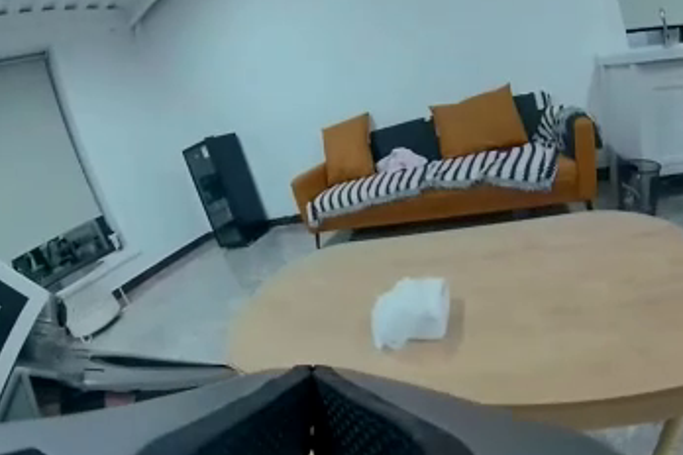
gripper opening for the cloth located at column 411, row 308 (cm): 11.4
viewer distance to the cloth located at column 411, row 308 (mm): 401
